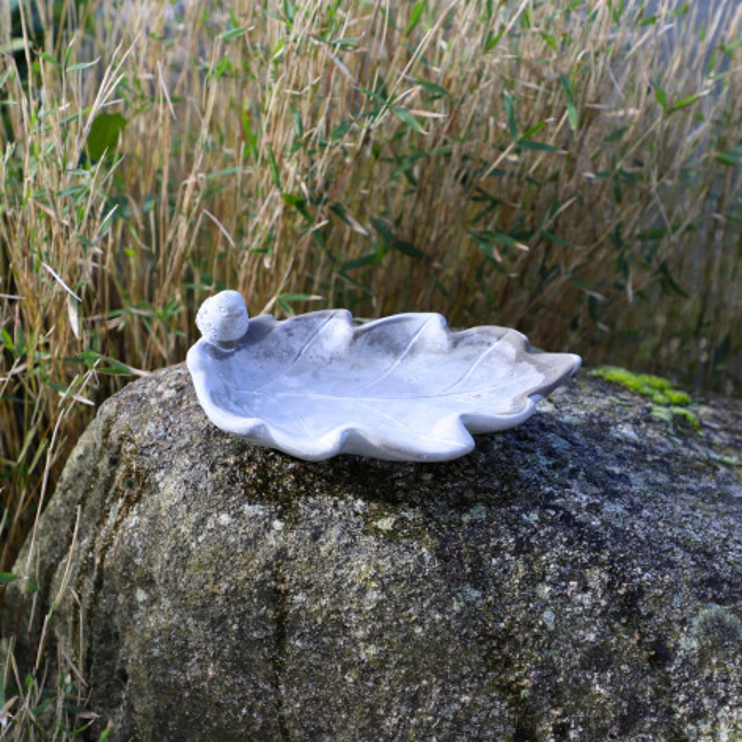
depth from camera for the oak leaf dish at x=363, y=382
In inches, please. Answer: around 39.5 inches
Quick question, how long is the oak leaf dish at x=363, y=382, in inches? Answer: around 10.8 inches
